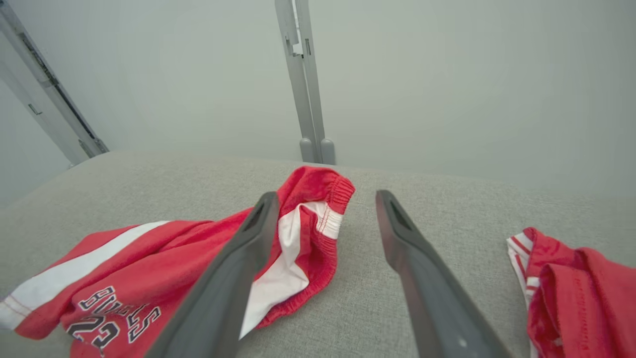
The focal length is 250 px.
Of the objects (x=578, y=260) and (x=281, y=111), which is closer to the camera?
(x=578, y=260)

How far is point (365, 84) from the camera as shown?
599 millimetres

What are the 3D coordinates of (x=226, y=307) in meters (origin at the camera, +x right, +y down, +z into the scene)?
(-0.023, 0.033, 0.062)

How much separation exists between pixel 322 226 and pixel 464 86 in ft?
1.70

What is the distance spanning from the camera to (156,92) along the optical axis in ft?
2.70

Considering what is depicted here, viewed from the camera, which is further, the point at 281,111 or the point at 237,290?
the point at 281,111

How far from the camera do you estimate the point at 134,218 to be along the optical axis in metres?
0.34

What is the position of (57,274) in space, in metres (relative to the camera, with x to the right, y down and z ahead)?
(-0.228, 0.085, 0.203)

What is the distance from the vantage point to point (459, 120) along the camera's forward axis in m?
0.58

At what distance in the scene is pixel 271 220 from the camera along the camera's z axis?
0.10m

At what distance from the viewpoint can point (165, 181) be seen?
0.41 metres

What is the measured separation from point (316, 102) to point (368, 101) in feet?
0.46

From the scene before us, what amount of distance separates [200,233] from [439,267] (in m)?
0.22

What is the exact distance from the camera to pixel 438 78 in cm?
53.8

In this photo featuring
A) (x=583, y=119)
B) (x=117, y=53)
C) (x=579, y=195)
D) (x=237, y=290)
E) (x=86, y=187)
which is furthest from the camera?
(x=117, y=53)

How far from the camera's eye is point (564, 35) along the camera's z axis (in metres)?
0.43

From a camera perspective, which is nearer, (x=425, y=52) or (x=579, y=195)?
(x=579, y=195)

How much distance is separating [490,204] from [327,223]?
0.714ft

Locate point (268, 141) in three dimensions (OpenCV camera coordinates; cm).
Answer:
(-16.1, -11.8, 80.5)

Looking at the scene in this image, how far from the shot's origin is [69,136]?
0.96 metres

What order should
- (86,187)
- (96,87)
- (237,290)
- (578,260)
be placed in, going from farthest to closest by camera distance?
(96,87) > (86,187) > (578,260) > (237,290)

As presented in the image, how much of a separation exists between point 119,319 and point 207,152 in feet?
2.64

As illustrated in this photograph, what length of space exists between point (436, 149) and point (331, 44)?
373 mm
